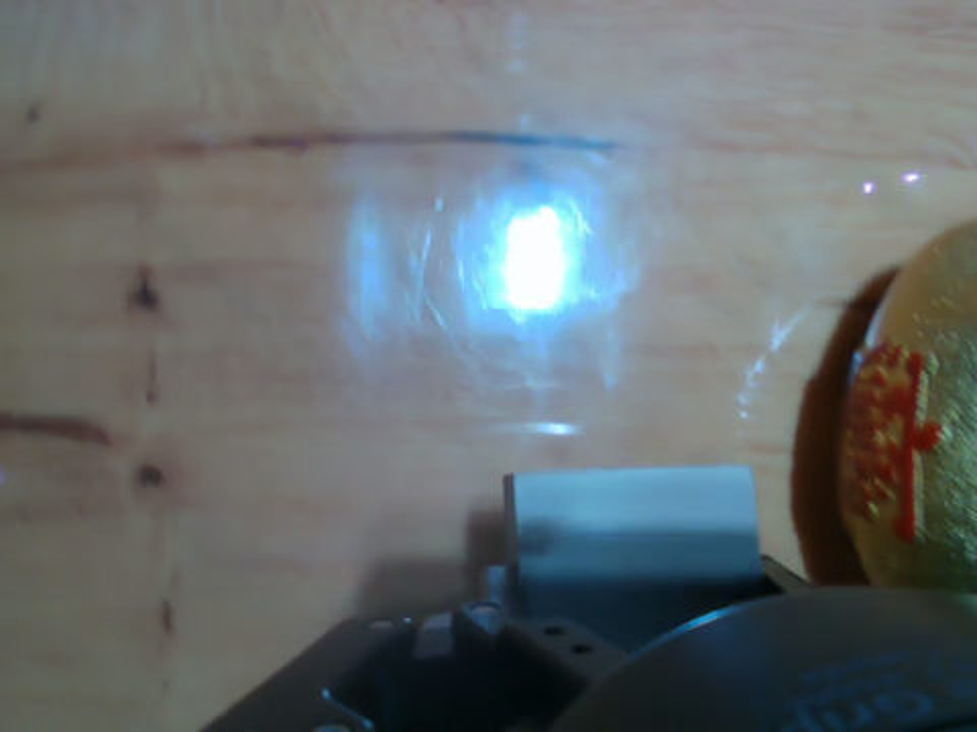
If the piggy bank @ (973,446) were dragged vertically to the bottom of the photo, would the bottom-right quarter contain it? Return JSON. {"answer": "yes"}
Is the piggy bank @ (973,446)'s pixel column index in the image higher than the bright glare @ (534,267)'s? Return JSON. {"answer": "yes"}
